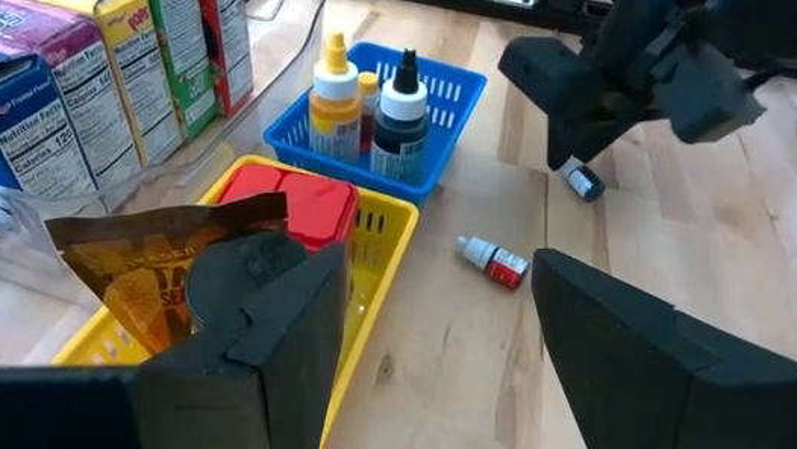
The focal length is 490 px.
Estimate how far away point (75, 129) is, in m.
0.262
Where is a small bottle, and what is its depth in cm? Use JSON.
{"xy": [334, 99], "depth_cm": 29.8}
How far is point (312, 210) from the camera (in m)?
0.230
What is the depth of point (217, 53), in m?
0.364
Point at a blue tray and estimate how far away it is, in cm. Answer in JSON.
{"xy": [455, 84], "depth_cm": 39.6}
